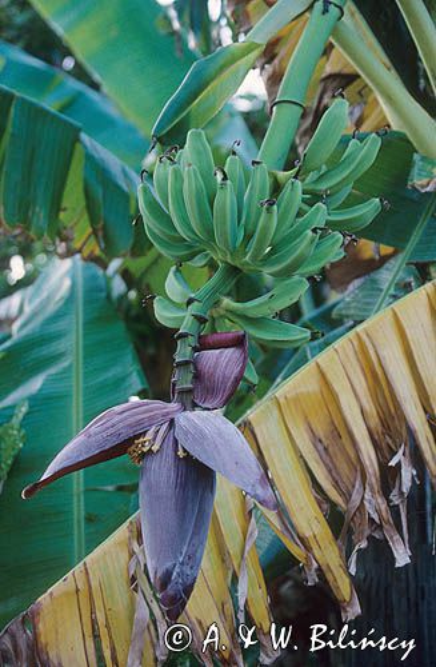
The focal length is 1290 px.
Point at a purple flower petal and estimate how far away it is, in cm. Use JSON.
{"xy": [175, 522], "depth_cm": 158.4}
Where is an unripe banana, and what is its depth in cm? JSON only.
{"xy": [226, 215], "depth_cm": 179.9}
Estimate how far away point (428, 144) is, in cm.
255.1
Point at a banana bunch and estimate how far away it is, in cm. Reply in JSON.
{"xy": [256, 204], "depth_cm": 184.9}
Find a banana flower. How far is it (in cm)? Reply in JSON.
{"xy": [175, 466], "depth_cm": 161.7}
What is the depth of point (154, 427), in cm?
164.6
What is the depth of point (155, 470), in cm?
162.2
